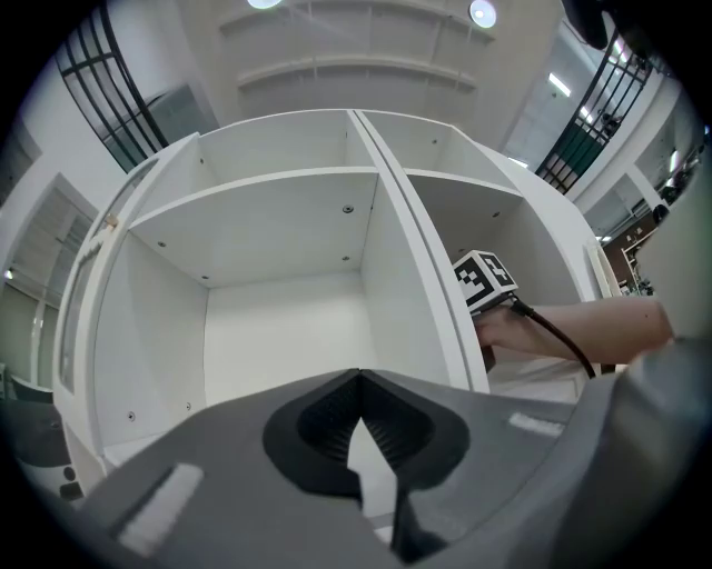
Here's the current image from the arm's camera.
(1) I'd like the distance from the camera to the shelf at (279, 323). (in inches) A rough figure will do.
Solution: 13 in.
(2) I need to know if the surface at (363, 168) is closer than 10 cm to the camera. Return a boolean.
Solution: False
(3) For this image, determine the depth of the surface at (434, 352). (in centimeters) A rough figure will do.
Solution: 11 cm.
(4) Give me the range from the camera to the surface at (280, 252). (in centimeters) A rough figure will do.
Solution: 28 cm.
